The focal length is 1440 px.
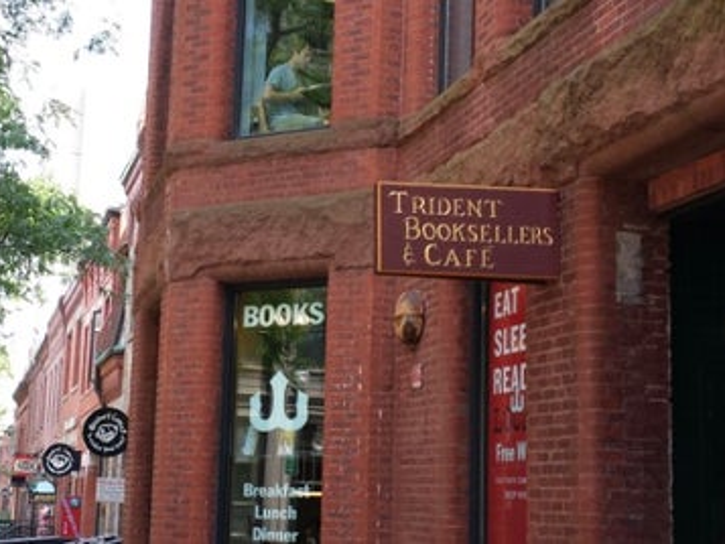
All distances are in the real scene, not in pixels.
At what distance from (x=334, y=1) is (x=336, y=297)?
240 cm

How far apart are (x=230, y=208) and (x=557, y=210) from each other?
13.1ft

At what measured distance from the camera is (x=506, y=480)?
8672 mm

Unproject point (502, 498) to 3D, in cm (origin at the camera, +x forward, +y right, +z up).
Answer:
(870, 84, -136)

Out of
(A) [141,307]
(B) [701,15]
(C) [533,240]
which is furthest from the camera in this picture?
(A) [141,307]

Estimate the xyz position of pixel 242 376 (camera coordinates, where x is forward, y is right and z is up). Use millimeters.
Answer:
(11158, -933, -815)

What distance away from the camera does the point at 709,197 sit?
22.8ft

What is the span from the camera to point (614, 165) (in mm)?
7179

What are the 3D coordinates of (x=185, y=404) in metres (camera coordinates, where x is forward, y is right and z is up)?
(11.07, -1.37, -1.03)

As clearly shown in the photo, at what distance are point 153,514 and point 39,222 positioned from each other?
9026mm

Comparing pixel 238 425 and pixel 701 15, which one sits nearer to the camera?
pixel 701 15

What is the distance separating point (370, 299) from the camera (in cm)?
1019

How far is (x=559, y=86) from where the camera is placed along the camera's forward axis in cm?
760

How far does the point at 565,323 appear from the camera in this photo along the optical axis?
7.37 m

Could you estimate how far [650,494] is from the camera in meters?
7.06

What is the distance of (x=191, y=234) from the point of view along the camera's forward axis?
11216mm

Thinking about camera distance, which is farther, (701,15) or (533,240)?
(533,240)

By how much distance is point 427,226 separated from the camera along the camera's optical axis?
23.9 ft

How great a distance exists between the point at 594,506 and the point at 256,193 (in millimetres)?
4742

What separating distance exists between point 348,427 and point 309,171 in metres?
1.95

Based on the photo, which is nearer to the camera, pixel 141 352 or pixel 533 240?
pixel 533 240

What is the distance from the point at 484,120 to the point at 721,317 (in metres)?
2.13

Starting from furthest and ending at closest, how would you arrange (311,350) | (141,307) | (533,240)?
(141,307) → (311,350) → (533,240)
